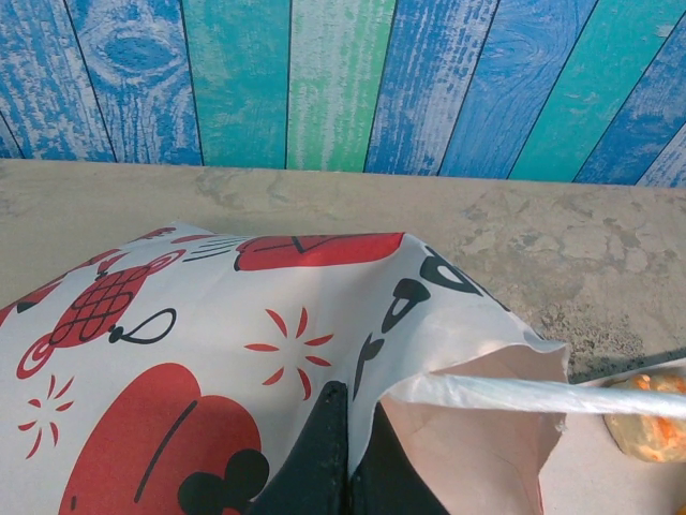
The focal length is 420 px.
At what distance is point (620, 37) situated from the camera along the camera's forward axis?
1.367 ft

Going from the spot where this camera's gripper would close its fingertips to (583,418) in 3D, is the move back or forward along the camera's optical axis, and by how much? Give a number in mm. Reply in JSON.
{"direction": "forward", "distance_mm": 232}

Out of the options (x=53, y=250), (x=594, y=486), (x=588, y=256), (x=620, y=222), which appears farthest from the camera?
(x=620, y=222)

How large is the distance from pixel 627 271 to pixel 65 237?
0.562 metres

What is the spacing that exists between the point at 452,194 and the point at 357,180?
112 mm

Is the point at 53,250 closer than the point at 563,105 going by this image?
Yes

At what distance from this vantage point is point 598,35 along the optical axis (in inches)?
16.30

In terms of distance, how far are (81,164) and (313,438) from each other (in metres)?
0.482

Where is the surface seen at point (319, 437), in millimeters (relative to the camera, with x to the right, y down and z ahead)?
(-4, 29, 68)

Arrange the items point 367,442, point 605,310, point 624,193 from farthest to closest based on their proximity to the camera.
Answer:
point 624,193 > point 605,310 > point 367,442

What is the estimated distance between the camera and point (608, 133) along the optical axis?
503 mm

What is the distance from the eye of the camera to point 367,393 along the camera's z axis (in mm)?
83

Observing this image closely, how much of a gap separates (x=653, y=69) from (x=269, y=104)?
413 millimetres

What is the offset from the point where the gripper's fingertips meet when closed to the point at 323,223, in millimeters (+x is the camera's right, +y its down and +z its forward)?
(-23, -68, 336)

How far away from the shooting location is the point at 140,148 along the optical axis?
1.513ft

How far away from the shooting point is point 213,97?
0.427 metres

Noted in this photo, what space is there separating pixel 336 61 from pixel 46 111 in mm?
297

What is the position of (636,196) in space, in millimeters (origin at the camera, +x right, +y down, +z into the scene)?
(374, -78, 532)

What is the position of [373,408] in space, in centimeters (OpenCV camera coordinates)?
(0.5, 2.7, 7.6)

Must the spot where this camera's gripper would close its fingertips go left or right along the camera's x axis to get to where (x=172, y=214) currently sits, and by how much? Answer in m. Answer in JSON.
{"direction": "left", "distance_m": 0.172}

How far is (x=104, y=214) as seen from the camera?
402mm

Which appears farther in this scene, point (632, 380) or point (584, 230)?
point (584, 230)

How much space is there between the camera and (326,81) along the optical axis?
0.425 meters

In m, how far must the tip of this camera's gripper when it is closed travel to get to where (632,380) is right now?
0.313

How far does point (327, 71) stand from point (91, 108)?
0.244 meters

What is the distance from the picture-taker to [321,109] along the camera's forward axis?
0.449 meters

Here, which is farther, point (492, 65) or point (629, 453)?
point (492, 65)
